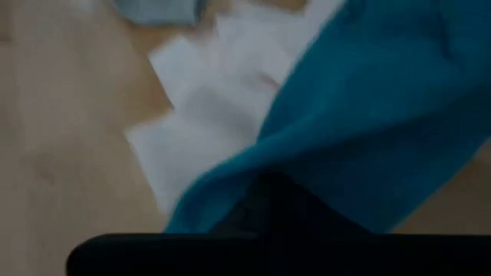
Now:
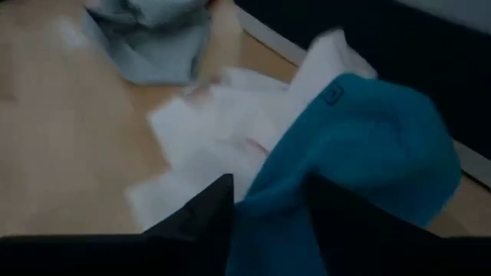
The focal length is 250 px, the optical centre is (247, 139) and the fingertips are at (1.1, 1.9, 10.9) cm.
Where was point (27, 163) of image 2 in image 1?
[25, 106]
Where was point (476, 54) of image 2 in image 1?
out of view
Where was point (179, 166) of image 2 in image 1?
[181, 104]
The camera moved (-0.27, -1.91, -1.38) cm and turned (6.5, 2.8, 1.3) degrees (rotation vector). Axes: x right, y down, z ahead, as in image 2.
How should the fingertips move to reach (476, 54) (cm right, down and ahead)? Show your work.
Match in image 1: out of view, so can't triangulate
Depth ≈ 9.5 cm
Right of the camera = (x - centre x) × depth / focal length = (476 - 247) × 9.5 / 250 = 8.7 cm
Down from the camera = (y - centre y) × depth / focal length = (54 - 139) × 9.5 / 250 = -3.2 cm
From the fingertips = (right, down, depth) - fingertips = (8.7, -3.2, 9.5) - (1.1, 1.9, 10.9) = (7.6, -5.1, -1.4) cm
Between the fingers? no
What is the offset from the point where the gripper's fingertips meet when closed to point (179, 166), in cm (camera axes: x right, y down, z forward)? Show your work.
Match in image 1: (181, 104)
Lens distortion: small
Without the rotation = (181, 104) rotated by (-6.5, -2.8, -1.3) degrees = (168, 134)
Disparity in y = 134 - 166 = -32 px
Pixels from centre = 134 - 139 = -5 px
Depth = (focal length × move down - pixels from centre × move ahead) / disparity = (250 × (-1.91) - (-5) × (-1.38)) / (-32) = (-477.5 - 6.9) / (-32) = -484.4 / (-32) = 15.1 cm
Right of the camera = (x - centre x) × depth / focal length = (179 - 247) × 15.1 / 250 = -4.1 cm
Down from the camera = (y - centre y) × depth / focal length = (166 - 139) × 15.1 / 250 = 1.6 cm
From the fingertips = (right, down, depth) - fingertips = (-4.1, 1.6, 15.1) - (1.1, 1.9, 10.9) = (-5.2, -0.3, 4.2) cm
Between the fingers? no
